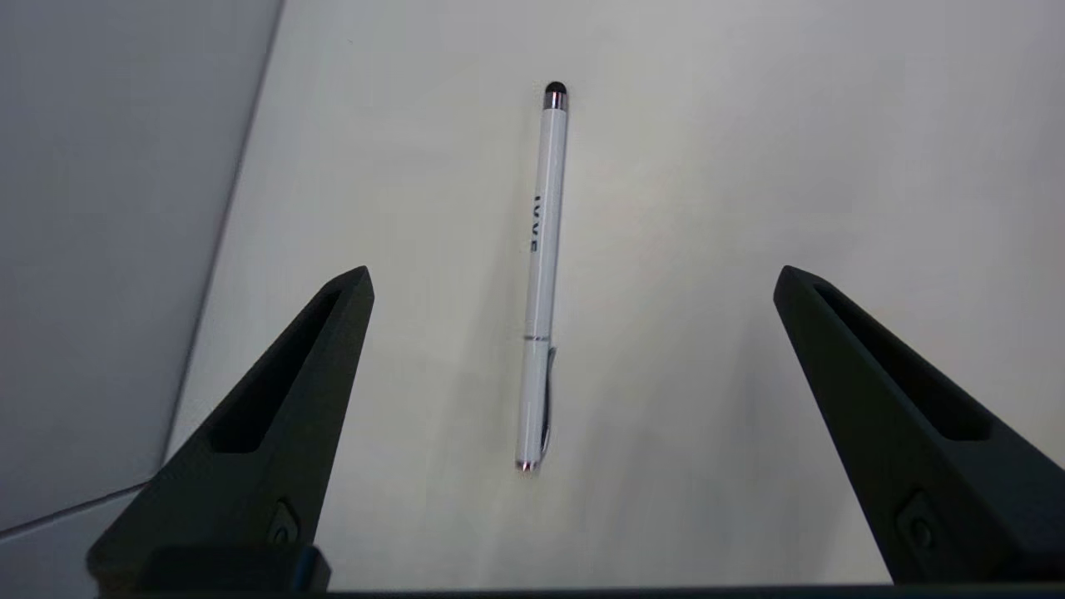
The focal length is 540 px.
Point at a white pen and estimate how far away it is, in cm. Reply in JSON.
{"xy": [544, 250], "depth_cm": 19.5}
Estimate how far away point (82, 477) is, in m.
0.202
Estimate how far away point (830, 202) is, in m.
0.179
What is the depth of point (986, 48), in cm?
16.9
